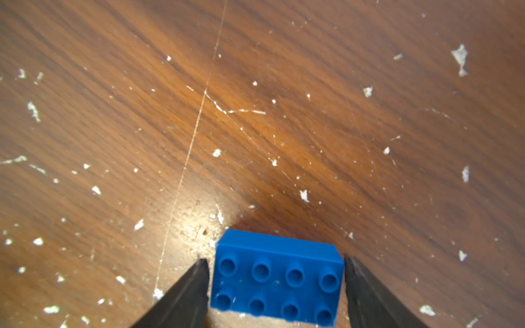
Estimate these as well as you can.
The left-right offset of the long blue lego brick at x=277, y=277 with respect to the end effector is 0.3 cm right.
